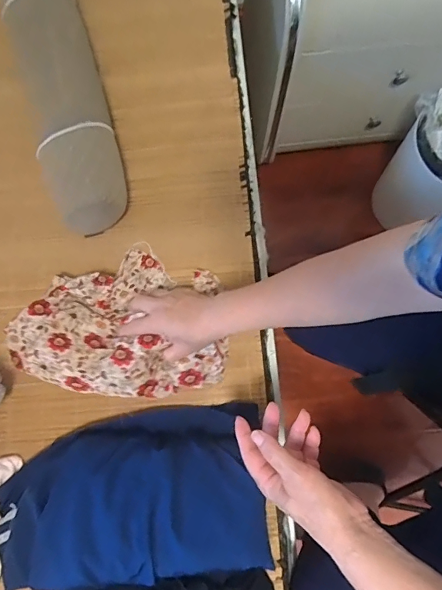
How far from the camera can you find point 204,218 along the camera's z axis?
658mm

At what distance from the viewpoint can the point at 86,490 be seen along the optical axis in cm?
48.1

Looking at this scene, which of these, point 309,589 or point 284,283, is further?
point 309,589

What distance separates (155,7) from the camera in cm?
75.4

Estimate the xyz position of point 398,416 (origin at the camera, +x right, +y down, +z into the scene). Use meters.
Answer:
(0.400, 0.276, 0.968)

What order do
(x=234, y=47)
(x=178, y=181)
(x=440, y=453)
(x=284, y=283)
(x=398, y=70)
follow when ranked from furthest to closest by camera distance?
1. (x=440, y=453)
2. (x=398, y=70)
3. (x=234, y=47)
4. (x=178, y=181)
5. (x=284, y=283)

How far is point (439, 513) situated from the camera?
1.681 feet

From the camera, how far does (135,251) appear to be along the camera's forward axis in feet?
2.118

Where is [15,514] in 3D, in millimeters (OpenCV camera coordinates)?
(-268, 287, 516)

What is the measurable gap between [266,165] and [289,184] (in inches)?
3.35

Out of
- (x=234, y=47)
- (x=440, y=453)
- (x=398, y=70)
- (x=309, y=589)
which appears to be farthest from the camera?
(x=440, y=453)

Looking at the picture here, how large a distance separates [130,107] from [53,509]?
60.9cm

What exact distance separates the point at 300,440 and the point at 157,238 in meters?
0.366

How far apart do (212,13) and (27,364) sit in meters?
0.639

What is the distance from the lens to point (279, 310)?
0.470 metres

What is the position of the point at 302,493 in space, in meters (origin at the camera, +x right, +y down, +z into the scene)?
(0.073, 0.178, 0.371)

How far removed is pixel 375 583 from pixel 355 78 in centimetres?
85.8

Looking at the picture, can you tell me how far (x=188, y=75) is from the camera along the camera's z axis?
73.2cm

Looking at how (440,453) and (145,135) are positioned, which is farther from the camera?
(440,453)

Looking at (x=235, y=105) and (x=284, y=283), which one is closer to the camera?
(x=284, y=283)

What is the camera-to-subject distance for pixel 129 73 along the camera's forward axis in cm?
72.9

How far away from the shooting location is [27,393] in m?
0.597

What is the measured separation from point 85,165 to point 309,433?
47.1cm
